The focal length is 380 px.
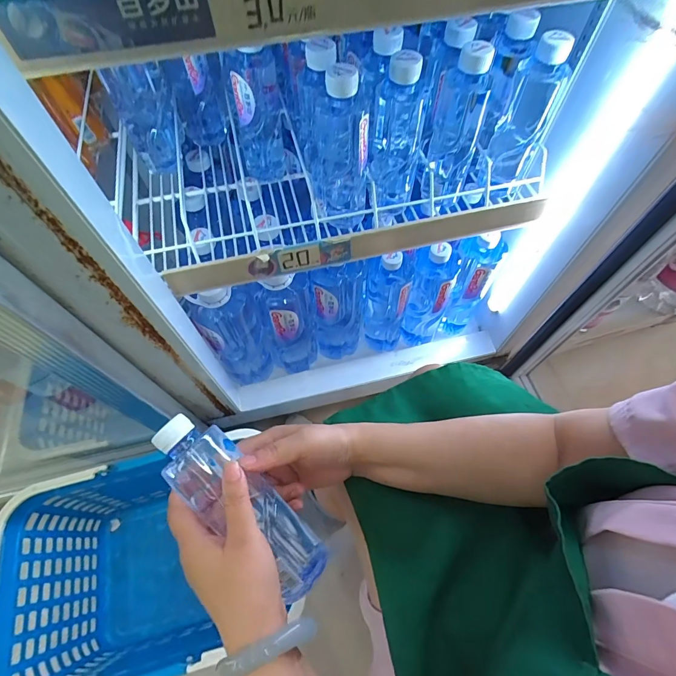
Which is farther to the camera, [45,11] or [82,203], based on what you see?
[82,203]

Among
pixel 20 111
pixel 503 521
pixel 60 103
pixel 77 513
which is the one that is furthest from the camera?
pixel 77 513

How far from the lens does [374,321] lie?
709 millimetres

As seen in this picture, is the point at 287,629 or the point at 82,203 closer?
the point at 287,629

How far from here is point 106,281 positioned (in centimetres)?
34.2

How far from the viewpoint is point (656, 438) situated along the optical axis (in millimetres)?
251

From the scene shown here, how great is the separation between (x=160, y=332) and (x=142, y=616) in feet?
2.091

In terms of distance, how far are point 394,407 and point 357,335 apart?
35.2 centimetres

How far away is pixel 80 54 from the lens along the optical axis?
0.248m

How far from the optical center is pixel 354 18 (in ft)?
0.818

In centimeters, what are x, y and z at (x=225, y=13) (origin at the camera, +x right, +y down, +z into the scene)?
(-7.4, -21.2, 24.7)

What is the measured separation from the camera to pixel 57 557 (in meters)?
0.651

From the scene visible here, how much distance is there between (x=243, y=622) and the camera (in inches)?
9.51

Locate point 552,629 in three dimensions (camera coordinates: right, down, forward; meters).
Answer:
(0.120, 0.163, 0.212)

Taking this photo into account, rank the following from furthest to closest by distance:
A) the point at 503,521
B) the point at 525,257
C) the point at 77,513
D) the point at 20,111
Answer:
the point at 77,513
the point at 525,257
the point at 503,521
the point at 20,111

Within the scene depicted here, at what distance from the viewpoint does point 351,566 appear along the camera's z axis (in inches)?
29.14

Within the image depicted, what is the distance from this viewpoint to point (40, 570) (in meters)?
0.619

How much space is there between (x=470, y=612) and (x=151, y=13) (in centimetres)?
51.6

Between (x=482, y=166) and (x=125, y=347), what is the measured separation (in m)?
0.521

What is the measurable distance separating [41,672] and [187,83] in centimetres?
88.4

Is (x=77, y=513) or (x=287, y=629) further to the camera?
(x=77, y=513)

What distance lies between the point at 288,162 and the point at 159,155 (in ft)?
0.610

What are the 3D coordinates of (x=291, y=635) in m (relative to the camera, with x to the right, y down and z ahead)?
(-0.030, 0.194, 0.247)
